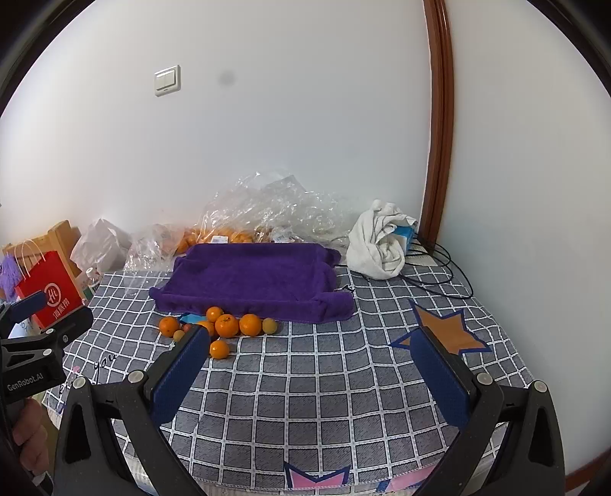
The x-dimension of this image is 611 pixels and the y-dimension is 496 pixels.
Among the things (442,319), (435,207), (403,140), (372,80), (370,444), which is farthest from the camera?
(435,207)

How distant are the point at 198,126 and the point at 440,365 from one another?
2.390 feet

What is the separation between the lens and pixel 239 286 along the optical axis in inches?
19.14

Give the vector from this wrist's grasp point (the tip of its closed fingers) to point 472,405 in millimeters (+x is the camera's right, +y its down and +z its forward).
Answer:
(53, 12, -76)

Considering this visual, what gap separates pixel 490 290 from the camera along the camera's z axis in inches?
17.29

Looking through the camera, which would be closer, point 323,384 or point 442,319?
point 323,384

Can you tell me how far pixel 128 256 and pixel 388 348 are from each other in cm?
66.0

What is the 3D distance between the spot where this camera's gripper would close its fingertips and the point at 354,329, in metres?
0.283

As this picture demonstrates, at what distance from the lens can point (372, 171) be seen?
644 mm

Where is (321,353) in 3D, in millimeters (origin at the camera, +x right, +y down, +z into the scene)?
(19, 148, 354)

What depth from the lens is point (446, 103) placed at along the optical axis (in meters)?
0.477

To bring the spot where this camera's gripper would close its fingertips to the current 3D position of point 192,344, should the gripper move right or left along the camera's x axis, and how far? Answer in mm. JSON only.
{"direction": "left", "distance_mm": 52}

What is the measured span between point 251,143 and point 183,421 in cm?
65.2

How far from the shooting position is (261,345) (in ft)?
1.198

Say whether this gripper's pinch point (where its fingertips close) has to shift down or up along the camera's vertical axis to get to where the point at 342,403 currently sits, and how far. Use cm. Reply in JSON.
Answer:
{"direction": "down", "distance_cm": 15.7}

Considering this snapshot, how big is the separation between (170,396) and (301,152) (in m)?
0.648

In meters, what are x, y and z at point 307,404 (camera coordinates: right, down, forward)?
(-0.004, 0.195, 0.276)

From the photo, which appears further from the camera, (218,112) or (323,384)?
(218,112)

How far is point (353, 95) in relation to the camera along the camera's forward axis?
0.524 metres

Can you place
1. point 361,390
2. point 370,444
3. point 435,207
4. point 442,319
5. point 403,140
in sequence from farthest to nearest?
1. point 435,207
2. point 403,140
3. point 442,319
4. point 361,390
5. point 370,444

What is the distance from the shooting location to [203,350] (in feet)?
0.324

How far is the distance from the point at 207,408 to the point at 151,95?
31.67 inches

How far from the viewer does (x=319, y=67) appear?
0.477 meters

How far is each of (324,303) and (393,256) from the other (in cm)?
21.6

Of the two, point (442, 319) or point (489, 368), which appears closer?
point (489, 368)

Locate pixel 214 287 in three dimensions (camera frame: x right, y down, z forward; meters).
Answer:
(-0.206, 0.061, 0.480)

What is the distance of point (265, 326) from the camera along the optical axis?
0.384 m
